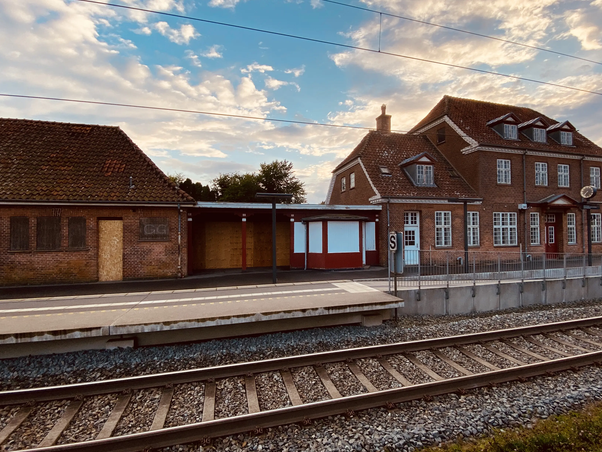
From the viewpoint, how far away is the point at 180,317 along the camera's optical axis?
7.79m

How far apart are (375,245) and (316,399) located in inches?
573

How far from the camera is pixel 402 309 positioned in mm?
10152

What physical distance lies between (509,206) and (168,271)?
69.7 ft

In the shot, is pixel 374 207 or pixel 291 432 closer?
pixel 291 432

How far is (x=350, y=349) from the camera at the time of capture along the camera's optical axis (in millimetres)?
6906

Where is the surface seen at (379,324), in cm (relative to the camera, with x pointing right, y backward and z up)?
(227, -913, -283)

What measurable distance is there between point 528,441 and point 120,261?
1586 centimetres

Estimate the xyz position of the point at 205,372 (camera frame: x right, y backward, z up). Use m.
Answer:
(-1.72, -6.00, -2.67)

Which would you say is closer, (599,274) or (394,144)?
(599,274)

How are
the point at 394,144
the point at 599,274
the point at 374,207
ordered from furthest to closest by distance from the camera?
the point at 394,144, the point at 374,207, the point at 599,274

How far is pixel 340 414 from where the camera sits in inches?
187

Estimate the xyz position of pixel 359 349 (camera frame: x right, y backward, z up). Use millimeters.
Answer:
(1255, -6705, -2590)

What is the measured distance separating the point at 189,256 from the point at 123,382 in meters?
11.2

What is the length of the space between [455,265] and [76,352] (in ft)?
50.1

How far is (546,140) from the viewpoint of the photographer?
2322 centimetres

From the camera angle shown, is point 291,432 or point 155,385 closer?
point 291,432

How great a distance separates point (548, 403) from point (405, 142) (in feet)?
70.4

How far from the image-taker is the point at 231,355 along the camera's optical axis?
7323 mm

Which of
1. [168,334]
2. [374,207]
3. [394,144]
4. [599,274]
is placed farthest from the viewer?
[394,144]

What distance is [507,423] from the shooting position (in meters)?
4.50

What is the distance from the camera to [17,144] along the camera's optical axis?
16.2 metres

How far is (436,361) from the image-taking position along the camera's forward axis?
649 cm
